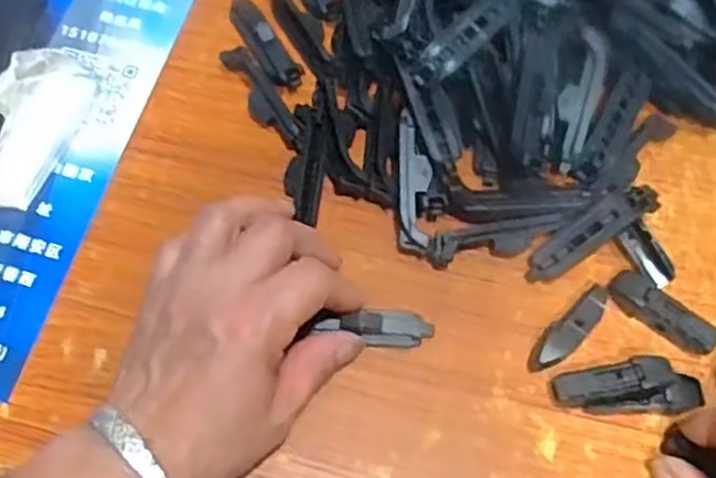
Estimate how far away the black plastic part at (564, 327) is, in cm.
36.9
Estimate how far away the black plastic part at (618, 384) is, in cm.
35.4
